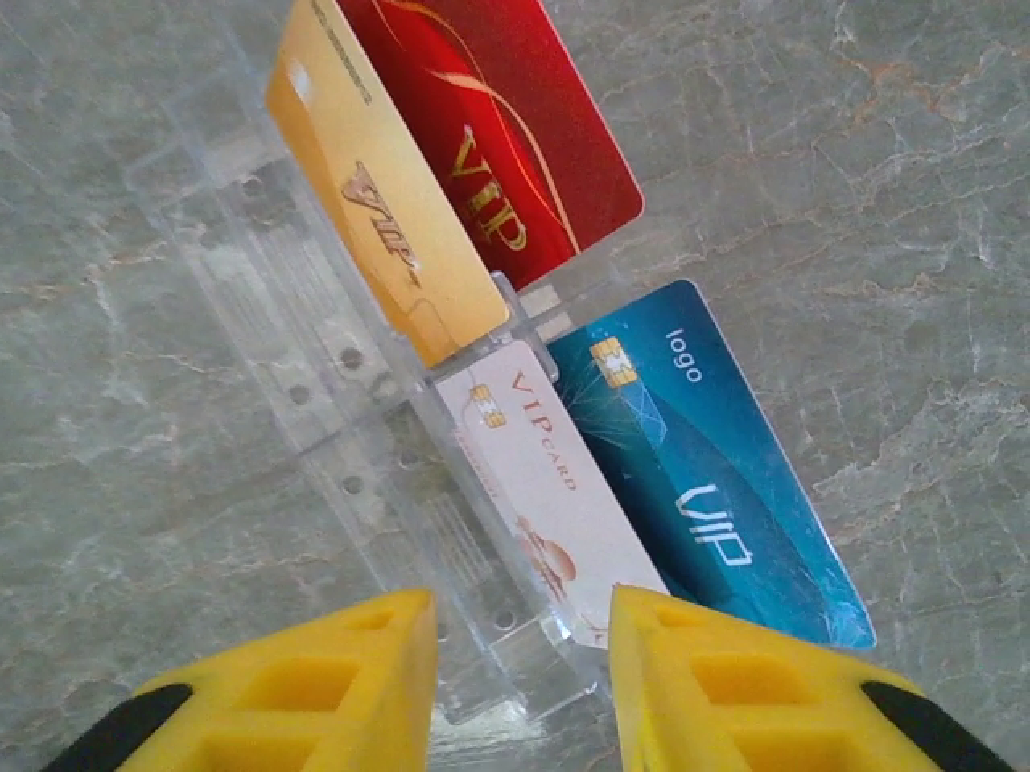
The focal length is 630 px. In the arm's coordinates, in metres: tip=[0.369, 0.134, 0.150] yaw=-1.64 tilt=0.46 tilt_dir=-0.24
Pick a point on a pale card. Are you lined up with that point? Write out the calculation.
Pale card: pixel (539, 483)
Going straight down, the gripper lands at: (498, 509)
Offset right in the picture ≈ 0.010 m
Offset up in the picture ≈ 0.009 m
Picture right, in the arm's axes = (cos(yaw), sin(yaw)) = (cos(-1.64), sin(-1.64)) = (-0.069, -0.998)
Picture up, in the arm's axes = (-sin(yaw), cos(yaw)) = (0.998, -0.069)
Move = offset right × picture right + offset up × picture up = 0.010 × (-0.069, -0.998) + 0.009 × (0.998, -0.069) = (0.008, -0.011) m
Goal = tip + move = (0.369, 0.134) + (0.008, -0.011) = (0.377, 0.123) m
Length of the move = √(0.008² + (-0.011)²) = 0.014 m
Lined up (within 0.02 m)? 0.014 < 0.02, so yes
